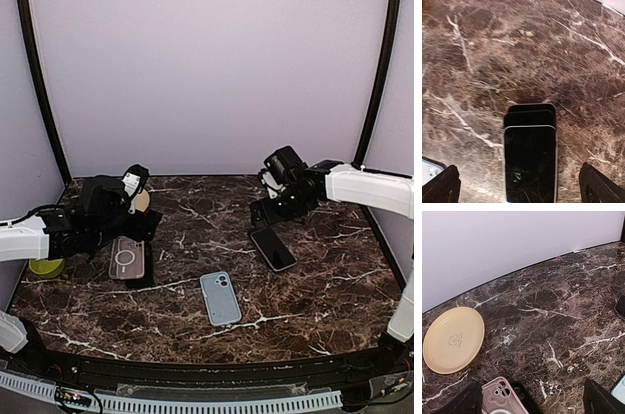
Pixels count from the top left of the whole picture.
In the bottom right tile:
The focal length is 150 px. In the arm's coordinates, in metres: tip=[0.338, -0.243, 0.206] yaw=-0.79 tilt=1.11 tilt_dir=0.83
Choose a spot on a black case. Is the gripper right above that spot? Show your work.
Black case: pixel (524, 397)
Where the gripper would land: (543, 405)
Gap right in the image ≈ -0.035 m
Gap up in the image ≈ 0.017 m
Image right, in the arm's axes = (cos(yaw), sin(yaw)) = (cos(-0.79), sin(-0.79)) = (0.704, -0.710)
Image up, in the arm's axes = (-sin(yaw), cos(yaw)) = (0.710, 0.704)
Move = gap right × image right + gap up × image up = -0.035 × (0.704, -0.710) + 0.017 × (0.710, 0.704) = (-0.013, 0.037) m
Goal = tip + move = (0.338, -0.243) + (-0.013, 0.037) = (0.325, -0.206) m
Distance to move = √((-0.013)² + 0.037²) = 0.039 m
Lined up (within 0.02 m)? 0.039 ≥ 0.02, so no
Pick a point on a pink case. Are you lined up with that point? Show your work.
Pink case: pixel (501, 399)
Where the gripper would land: (543, 405)
Gap right in the image ≈ -0.077 m
Gap up in the image ≈ 0.009 m
Image right, in the arm's axes = (cos(yaw), sin(yaw)) = (cos(-0.79), sin(-0.79)) = (0.704, -0.710)
Image up, in the arm's axes = (-sin(yaw), cos(yaw)) = (0.710, 0.704)
Move = gap right × image right + gap up × image up = -0.077 × (0.704, -0.710) + 0.009 × (0.710, 0.704) = (-0.048, 0.061) m
Goal = tip + move = (0.338, -0.243) + (-0.048, 0.061) = (0.290, -0.182) m
Distance to move = √((-0.048)² + 0.061²) = 0.078 m
Lined up (within 0.02 m)? 0.078 ≥ 0.02, so no
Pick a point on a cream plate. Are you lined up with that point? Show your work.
Cream plate: pixel (453, 340)
Where the gripper would land: (543, 405)
Gap right in the image ≈ -0.235 m
Gap up in the image ≈ 0.152 m
Image right, in the arm's axes = (cos(yaw), sin(yaw)) = (cos(-0.79), sin(-0.79)) = (0.704, -0.710)
Image up, in the arm's axes = (-sin(yaw), cos(yaw)) = (0.710, 0.704)
Move = gap right × image right + gap up × image up = -0.235 × (0.704, -0.710) + 0.152 × (0.710, 0.704) = (-0.058, 0.274) m
Goal = tip + move = (0.338, -0.243) + (-0.058, 0.274) = (0.280, 0.031) m
Distance to move = √((-0.058)² + 0.274²) = 0.280 m
Lined up (within 0.02 m)? 0.280 ≥ 0.02, so no
